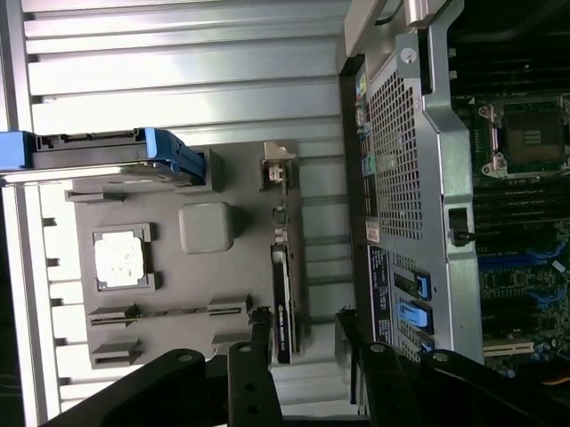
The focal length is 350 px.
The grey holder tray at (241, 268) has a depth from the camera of 14 inches.
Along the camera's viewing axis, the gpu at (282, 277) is 11 inches out.
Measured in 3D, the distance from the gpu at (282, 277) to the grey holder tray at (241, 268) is 3 inches.
